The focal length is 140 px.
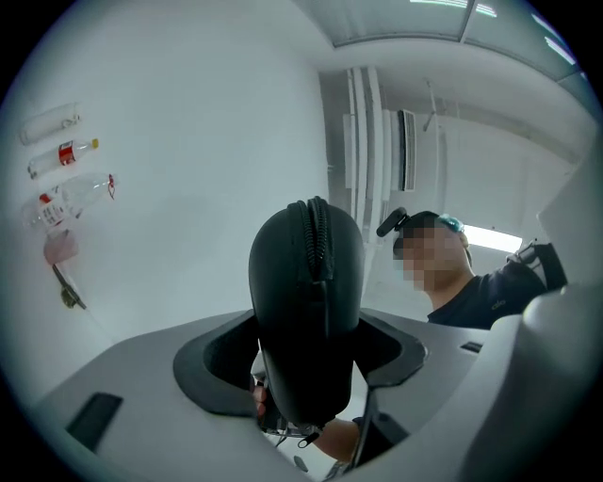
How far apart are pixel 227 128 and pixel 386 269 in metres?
2.794

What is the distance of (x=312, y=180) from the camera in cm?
125.8

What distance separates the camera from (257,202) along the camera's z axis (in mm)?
754

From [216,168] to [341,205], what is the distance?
1.719m

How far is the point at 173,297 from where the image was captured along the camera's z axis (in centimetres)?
42.8

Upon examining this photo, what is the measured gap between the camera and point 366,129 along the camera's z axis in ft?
3.963

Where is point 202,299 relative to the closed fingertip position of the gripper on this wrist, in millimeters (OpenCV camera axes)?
(-463, 217, 431)

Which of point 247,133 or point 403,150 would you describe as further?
point 403,150

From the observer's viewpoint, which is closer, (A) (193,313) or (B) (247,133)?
(A) (193,313)

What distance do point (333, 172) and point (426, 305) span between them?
2.789m

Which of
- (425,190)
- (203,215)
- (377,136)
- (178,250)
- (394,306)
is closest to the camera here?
(178,250)

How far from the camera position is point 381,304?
7.096 feet

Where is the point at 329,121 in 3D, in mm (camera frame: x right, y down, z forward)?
(345, -1528, 1498)

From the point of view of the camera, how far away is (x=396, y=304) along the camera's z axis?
2116mm

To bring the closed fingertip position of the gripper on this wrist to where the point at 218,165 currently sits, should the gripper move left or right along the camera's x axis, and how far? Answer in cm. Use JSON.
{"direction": "left", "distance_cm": 36.9}

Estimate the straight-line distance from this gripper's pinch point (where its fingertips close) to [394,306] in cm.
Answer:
277.3

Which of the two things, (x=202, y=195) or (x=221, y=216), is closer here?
(x=202, y=195)

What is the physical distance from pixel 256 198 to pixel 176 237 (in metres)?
0.442

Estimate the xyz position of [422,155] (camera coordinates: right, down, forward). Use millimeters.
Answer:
(1555, -1102, 1350)

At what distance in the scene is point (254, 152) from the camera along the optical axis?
2.178ft

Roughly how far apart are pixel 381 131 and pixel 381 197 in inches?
28.35

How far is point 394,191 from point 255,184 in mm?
1842

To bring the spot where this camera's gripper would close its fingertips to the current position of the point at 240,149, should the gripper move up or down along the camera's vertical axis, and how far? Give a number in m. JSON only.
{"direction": "up", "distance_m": 0.498}

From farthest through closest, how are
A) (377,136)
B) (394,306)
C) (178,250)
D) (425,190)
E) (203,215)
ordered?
(394,306), (425,190), (377,136), (203,215), (178,250)

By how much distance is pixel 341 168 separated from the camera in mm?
1740

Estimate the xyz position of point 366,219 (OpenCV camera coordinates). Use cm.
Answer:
(80.0, -26.2, 169.1)

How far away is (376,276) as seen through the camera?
7.852ft
